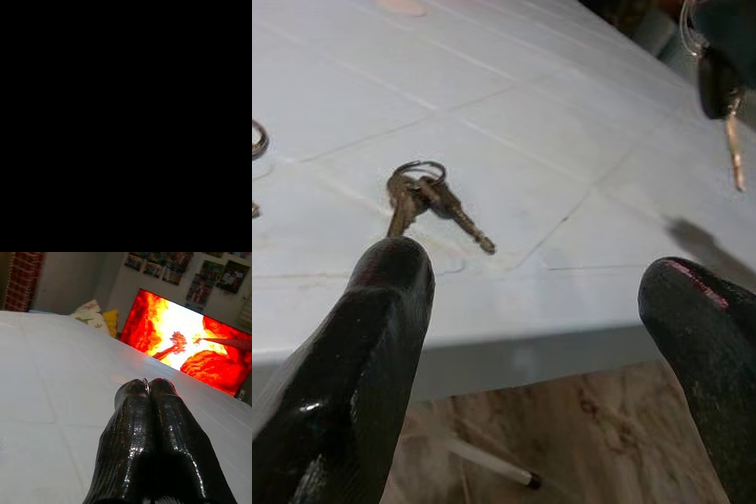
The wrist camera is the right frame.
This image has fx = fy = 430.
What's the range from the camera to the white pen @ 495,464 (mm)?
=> 810 mm
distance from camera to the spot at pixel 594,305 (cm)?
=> 19.1 cm
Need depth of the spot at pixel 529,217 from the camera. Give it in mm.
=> 225 mm
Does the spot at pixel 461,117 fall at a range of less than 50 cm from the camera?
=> yes
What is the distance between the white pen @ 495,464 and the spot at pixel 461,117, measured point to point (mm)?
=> 723 mm
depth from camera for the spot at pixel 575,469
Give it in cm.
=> 89.2 cm
